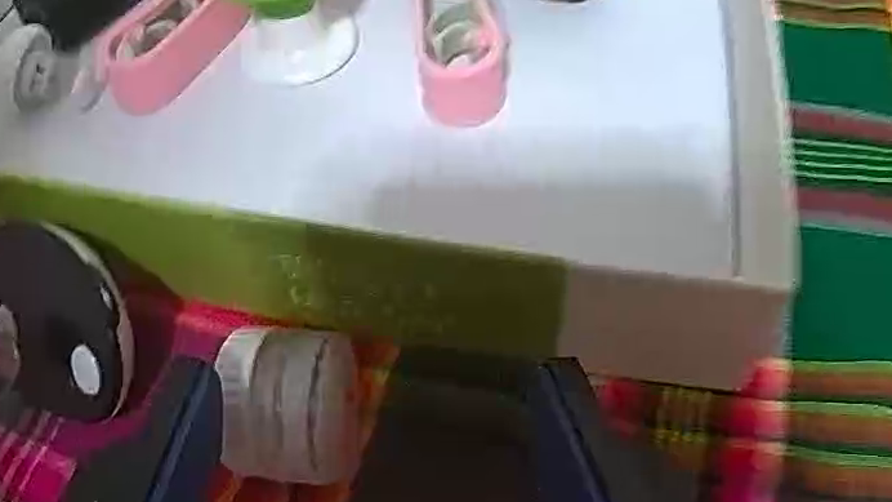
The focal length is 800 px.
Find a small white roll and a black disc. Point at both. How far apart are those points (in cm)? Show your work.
Small white roll: at (290, 405), depth ≈ 12.3 cm
Black disc: at (58, 321), depth ≈ 14.5 cm
Difference across the image ≈ 4.9 cm
Depth difference = 14.5 − 12.3 = 2.2 cm
Straight-line distance = √(difference across the image² + depth difference²) = √(4.9² + 2.2²) = 5.4 cm
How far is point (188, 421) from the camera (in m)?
0.101
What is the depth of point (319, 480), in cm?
12.6
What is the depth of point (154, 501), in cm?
8.5
